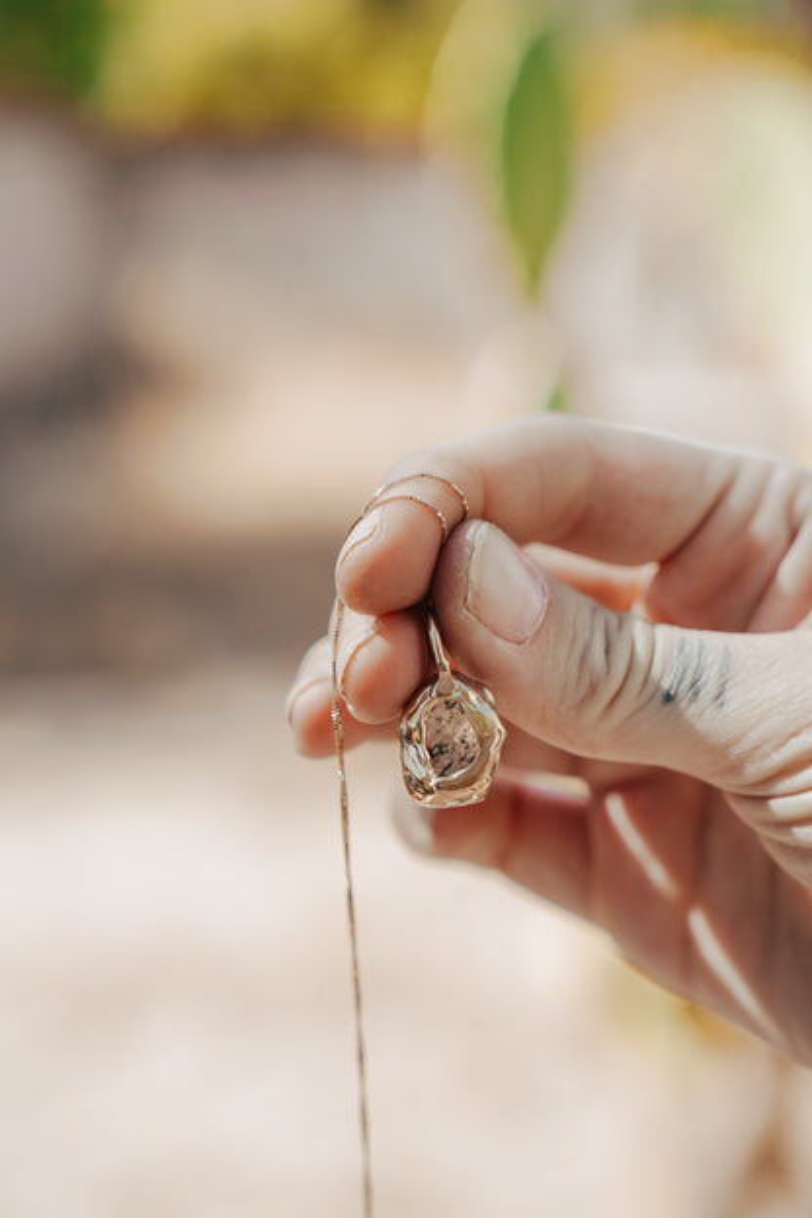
Operator: How long is the translucent stone at (449, 738) at its longest point? (Unit: centimetres)
Robot: 1cm
Operator: Do you know how wide the green leaf at (537, 153) is? (Unit: centimetres)
Robot: 2cm
Operator: Does the width of the pendant at (449, 736) exceed 2.7cm?
Robot: Nope
Operator: From this vantage point, how far off is the green leaf at (537, 153)? (Unit: centimetres)
Robot: 54cm
Operator: Estimate the actual length of the pendant at (449, 736). (Unit: centimetres)
Robot: 3cm
